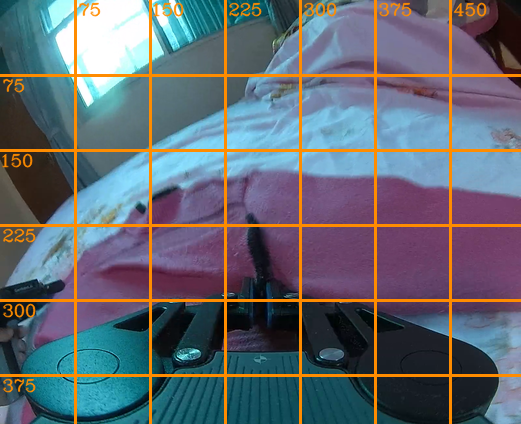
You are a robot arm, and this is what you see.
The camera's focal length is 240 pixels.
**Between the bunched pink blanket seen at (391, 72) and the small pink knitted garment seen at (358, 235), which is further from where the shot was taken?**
bunched pink blanket

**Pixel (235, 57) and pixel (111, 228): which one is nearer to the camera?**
pixel (111, 228)

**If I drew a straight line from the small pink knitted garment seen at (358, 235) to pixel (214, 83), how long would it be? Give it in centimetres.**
159.3

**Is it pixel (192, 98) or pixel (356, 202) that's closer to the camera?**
pixel (356, 202)

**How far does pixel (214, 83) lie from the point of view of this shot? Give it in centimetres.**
138.7

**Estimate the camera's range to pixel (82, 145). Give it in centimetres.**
145.9

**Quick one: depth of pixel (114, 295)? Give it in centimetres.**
20.9

